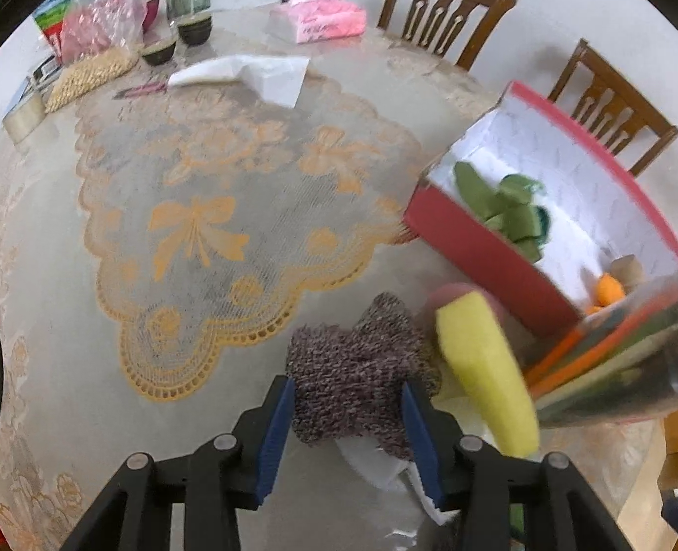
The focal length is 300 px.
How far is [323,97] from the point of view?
28.8cm

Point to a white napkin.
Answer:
[254,70]

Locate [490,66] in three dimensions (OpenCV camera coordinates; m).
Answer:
(0.564, -0.820, 0.847)

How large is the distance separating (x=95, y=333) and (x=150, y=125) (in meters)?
0.226

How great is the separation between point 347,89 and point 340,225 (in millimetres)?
205

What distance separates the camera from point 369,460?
4.90 inches

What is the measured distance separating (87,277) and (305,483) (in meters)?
0.208

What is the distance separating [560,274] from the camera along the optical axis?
21.0 centimetres

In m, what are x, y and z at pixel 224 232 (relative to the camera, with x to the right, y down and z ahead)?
(-0.078, -0.031, 0.196)

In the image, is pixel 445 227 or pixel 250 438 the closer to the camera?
pixel 250 438

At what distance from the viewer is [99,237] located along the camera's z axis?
185mm

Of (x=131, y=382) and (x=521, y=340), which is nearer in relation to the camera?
(x=131, y=382)

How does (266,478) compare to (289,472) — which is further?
(289,472)

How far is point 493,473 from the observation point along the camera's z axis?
56 millimetres

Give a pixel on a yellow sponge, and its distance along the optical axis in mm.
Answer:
(485, 370), 93 mm

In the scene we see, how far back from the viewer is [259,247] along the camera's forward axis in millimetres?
193

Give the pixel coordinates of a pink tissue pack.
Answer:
(322, 19)

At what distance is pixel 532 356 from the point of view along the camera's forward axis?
163 millimetres

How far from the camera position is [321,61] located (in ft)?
1.113

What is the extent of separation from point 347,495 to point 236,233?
0.176m
